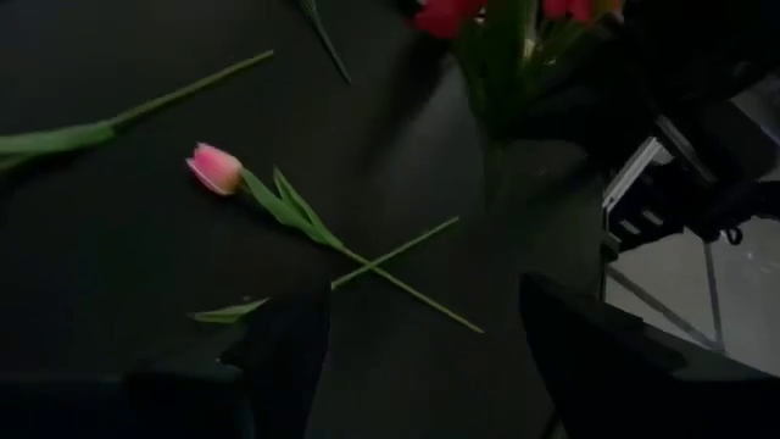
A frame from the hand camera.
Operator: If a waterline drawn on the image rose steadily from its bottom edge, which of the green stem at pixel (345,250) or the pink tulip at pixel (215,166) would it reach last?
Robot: The pink tulip
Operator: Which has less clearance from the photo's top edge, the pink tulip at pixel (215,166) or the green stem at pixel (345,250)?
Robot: The pink tulip
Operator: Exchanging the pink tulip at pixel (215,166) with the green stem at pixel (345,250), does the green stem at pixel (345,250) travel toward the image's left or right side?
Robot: Left
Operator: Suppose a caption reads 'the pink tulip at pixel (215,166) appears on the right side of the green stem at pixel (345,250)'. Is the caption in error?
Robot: Yes
